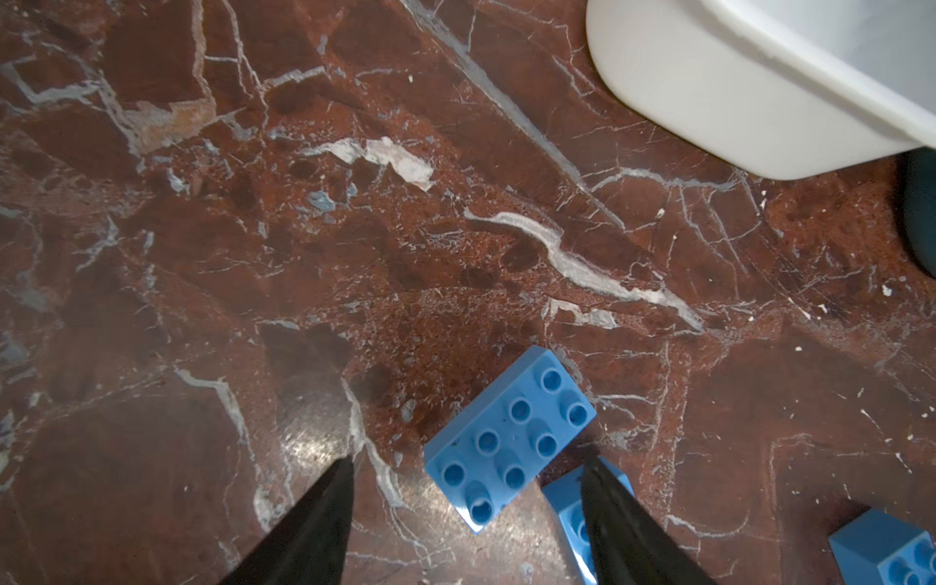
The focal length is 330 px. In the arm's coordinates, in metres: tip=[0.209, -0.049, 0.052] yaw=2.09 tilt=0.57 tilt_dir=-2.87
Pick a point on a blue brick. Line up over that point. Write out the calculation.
Blue brick: at (492, 449)
Going straight down, the gripper lands at: (451, 444)
Offset right in the image ≈ 0.014 m
Offset up in the image ≈ -0.001 m
Image right, in the arm's axes = (cos(yaw), sin(yaw)) = (cos(2.09), sin(2.09)) = (-0.496, 0.868)
Image up, in the arm's axes = (-sin(yaw), cos(yaw)) = (-0.868, -0.496)
Move = offset right × image right + offset up × image up = 0.014 × (-0.496, 0.868) + (-0.001) × (-0.868, -0.496) = (-0.006, 0.013) m
Goal = tip + move = (0.209, -0.049) + (-0.006, 0.013) = (0.203, -0.036) m
Length of the move = √((-0.006)² + 0.013²) = 0.014 m
Lined up already (within 0.02 m)? 0.014 < 0.02, so yes
